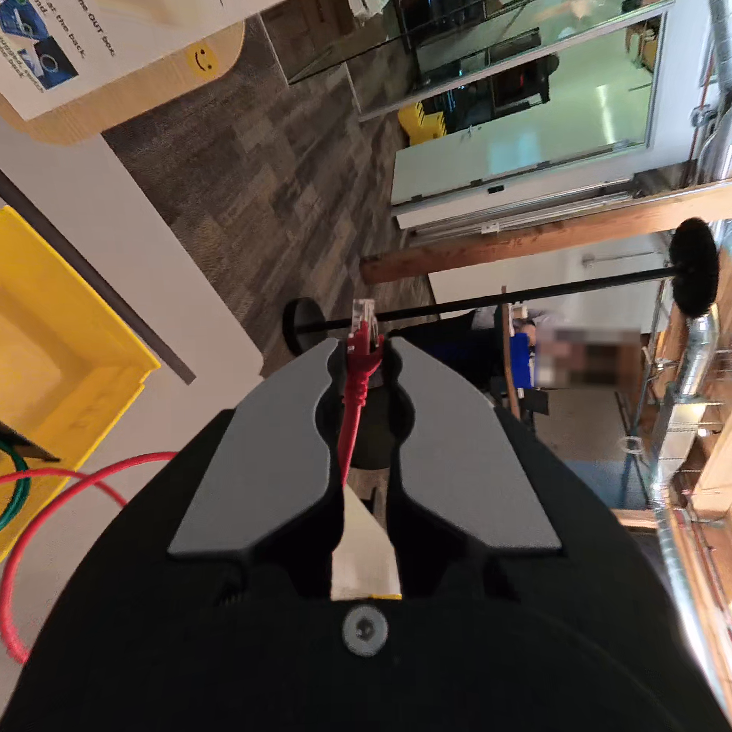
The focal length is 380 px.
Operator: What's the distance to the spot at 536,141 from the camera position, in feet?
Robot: That's 12.5 ft.
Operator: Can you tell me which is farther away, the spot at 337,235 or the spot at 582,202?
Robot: The more distant is the spot at 582,202.
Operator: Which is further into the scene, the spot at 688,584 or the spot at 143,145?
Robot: The spot at 688,584 is more distant.
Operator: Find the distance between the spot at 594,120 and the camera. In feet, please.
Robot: The depth is 11.8 ft.
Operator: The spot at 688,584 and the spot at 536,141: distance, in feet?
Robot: Looks like 17.2 ft.
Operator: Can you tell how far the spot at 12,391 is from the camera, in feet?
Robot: Its depth is about 1.4 ft.
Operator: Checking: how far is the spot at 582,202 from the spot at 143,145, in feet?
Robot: Looks like 14.0 ft.
